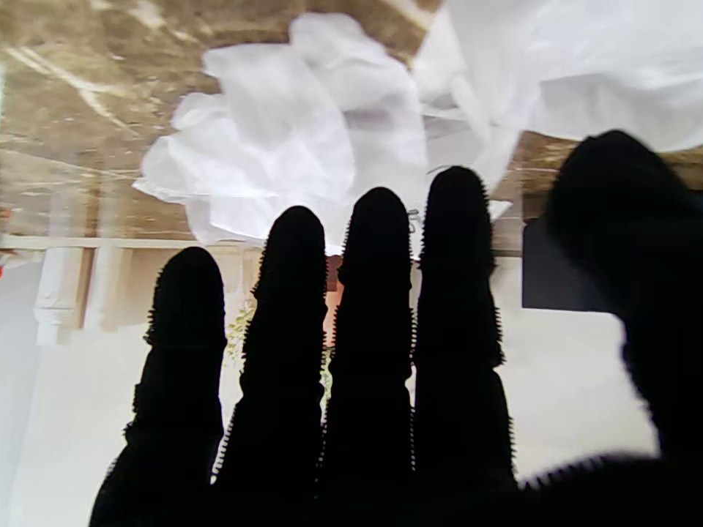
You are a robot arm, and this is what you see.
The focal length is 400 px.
In this image, is pixel (102, 298) over 2000 millimeters away from the camera? True or false? false
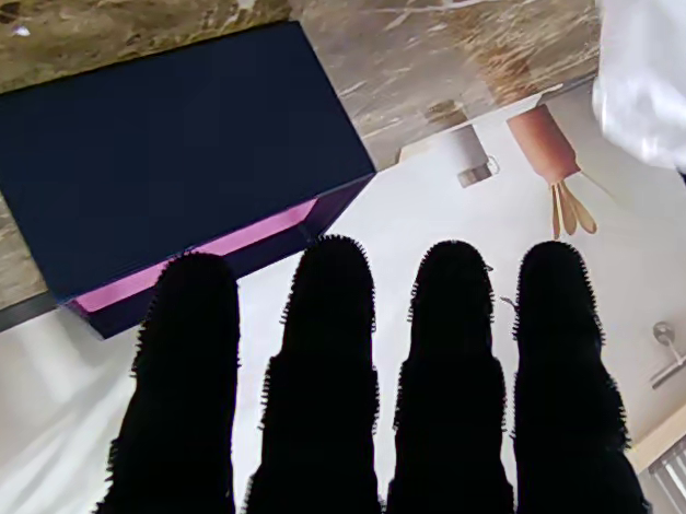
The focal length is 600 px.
In this image, is pixel (621, 384) over 1000 millimeters away from the camera? True or false? false
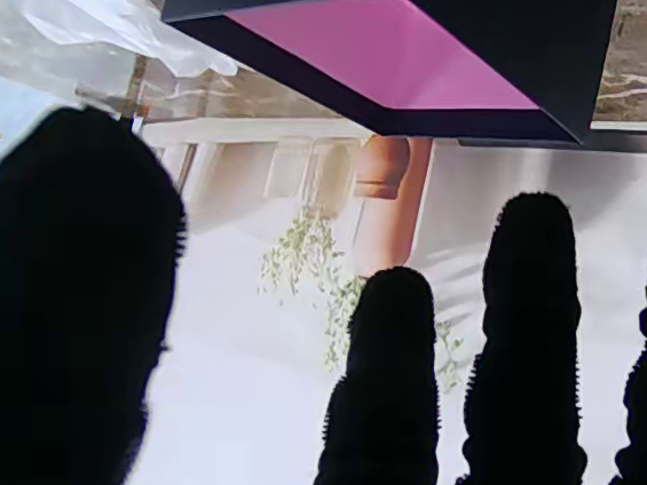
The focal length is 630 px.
In this image, is pixel (412, 60) over 500 millimeters away from the camera? True or false? false
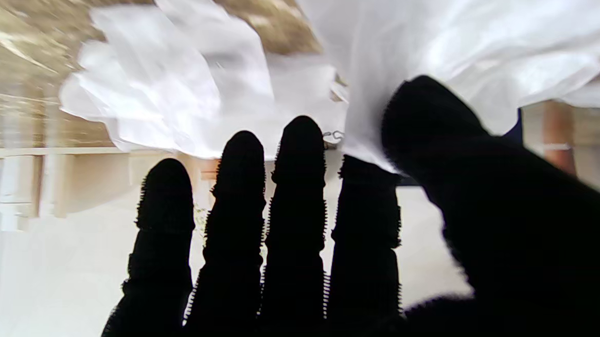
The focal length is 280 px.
In this image, is pixel (23, 77) over 300 millimeters away from the camera? True or false? false
